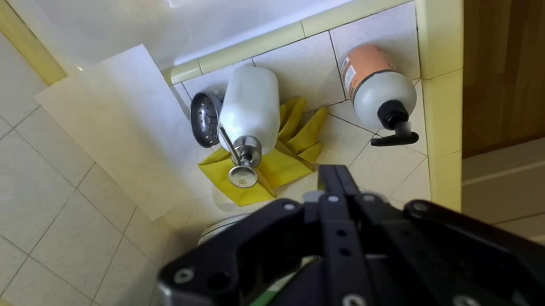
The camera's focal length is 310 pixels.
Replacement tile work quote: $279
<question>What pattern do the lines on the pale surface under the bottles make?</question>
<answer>Thin grout lines divide the surface into a grid of tiles.</answer>
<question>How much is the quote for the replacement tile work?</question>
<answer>$279</answer>
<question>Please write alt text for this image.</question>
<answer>Two pump bottles and a yellow cloth on a tiled ledge, seen from above with a black gripper in front.</answer>
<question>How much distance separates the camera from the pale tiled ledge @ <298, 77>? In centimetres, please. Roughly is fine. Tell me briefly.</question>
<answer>I'd estimate 45 centimeters.</answer>
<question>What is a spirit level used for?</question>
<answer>It is used to check whether a surface is perfectly horizontal or vertical.</answer>
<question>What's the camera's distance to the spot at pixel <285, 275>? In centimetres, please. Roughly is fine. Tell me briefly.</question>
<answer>Its depth is about 12 centimeters.</answer>
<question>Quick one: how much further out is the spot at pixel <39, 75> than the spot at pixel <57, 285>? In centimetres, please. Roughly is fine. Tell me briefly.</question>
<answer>I'd say 6 centimeters.</answer>
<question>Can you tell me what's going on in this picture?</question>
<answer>A black gripper reaches over a pale tiled surface where two pump bottles, a dark shiny rounded object and a folded yellow cloth sit beside a white basin.</answer>
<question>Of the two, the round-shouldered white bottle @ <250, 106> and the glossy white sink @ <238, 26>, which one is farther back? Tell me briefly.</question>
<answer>The glossy white sink is the more distant one.</answer>
